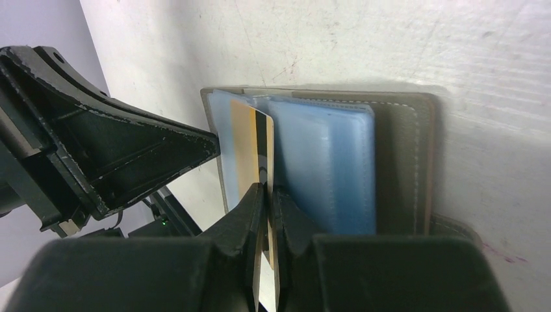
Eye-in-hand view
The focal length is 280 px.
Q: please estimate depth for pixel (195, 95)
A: approx. 8.6 inches
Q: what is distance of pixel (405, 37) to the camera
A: approx. 3.3 inches
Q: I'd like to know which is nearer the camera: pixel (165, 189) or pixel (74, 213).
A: pixel (74, 213)
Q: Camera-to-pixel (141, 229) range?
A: approx. 16.3 inches
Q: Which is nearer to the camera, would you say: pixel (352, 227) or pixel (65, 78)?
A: pixel (352, 227)
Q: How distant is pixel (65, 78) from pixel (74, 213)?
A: approx. 3.1 inches
